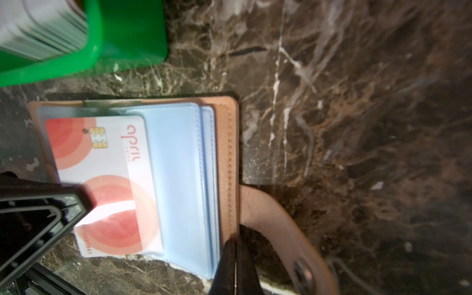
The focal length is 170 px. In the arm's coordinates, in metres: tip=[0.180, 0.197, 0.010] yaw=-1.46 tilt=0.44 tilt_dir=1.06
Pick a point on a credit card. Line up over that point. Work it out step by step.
Credit card: pixel (106, 157)
Going straight down, the gripper lands at: (236, 242)
Offset right in the picture ≈ -0.065 m
Offset up in the picture ≈ 0.047 m
Picture right, in the arm's axes = (cos(yaw), sin(yaw)) = (cos(-1.46), sin(-1.46)) = (0.111, -0.994)
Picture up, in the arm's axes = (-sin(yaw), cos(yaw)) = (0.994, 0.111)
Move = offset right · picture right + offset up · picture up = -0.065 · (0.111, -0.994) + 0.047 · (0.994, 0.111) = (0.040, 0.070) m
Goal = tip + move = (0.180, 0.197) + (0.040, 0.070) = (0.220, 0.267) m
Distance to move = √(0.040² + 0.070²) = 0.081 m
Lined up before moving (within 0.02 m)? 0.081 ≥ 0.02, so no
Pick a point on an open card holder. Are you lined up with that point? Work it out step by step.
Open card holder: pixel (226, 143)
Going straight down, the gripper lands at: (236, 242)
Offset right in the picture ≈ -0.003 m
Offset up in the picture ≈ 0.057 m
Picture right, in the arm's axes = (cos(yaw), sin(yaw)) = (cos(-1.46), sin(-1.46)) = (0.111, -0.994)
Picture up, in the arm's axes = (-sin(yaw), cos(yaw)) = (0.994, 0.111)
Move = offset right · picture right + offset up · picture up = -0.003 · (0.111, -0.994) + 0.057 · (0.994, 0.111) = (0.056, 0.009) m
Goal = tip + move = (0.180, 0.197) + (0.056, 0.009) = (0.236, 0.206) m
Distance to move = √(0.056² + 0.009²) = 0.057 m
Lined up (within 0.02 m)? 0.057 ≥ 0.02, so no
